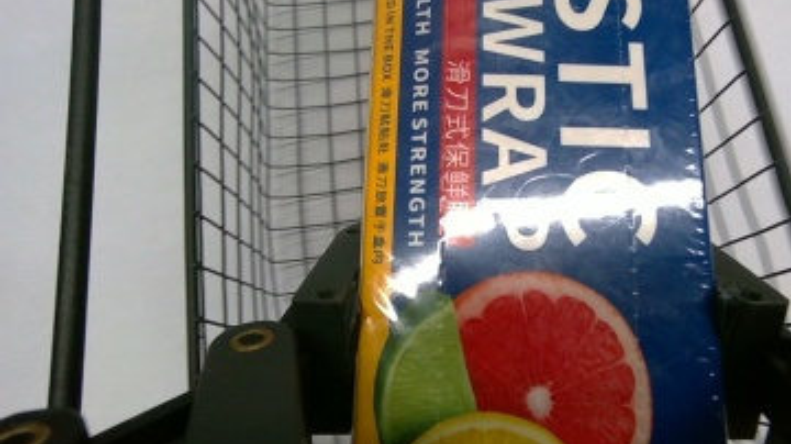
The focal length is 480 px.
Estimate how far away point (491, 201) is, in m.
0.075
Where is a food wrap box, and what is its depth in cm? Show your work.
Pixel: (539, 383)
Opposite edges: (363, 246), (708, 246)
Span in the image = 708 − 363 = 345 px
Real span ≈ 5.3 cm
Depth = focal length × real span ÷ span in the image = 480 × 5.3 ÷ 345 = 7.4 cm
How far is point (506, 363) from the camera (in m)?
0.069
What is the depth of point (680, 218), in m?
0.073
